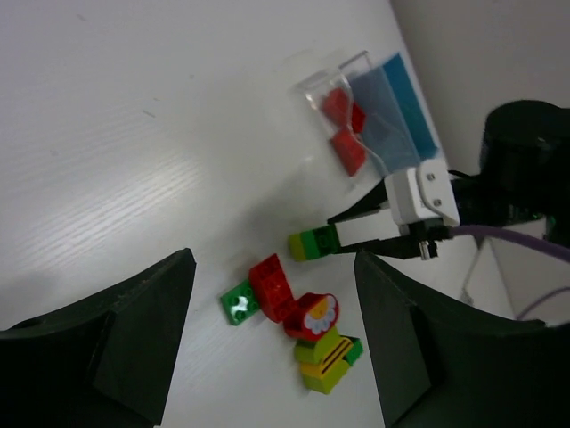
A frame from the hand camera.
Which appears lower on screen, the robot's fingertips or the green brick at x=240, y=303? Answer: the green brick at x=240, y=303
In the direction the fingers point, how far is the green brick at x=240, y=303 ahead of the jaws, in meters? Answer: 0.071
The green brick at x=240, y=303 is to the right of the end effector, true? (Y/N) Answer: N
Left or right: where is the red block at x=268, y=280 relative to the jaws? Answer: left
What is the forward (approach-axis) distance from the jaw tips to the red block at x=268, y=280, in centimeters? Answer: 9.0
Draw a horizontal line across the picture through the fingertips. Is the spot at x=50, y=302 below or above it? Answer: below
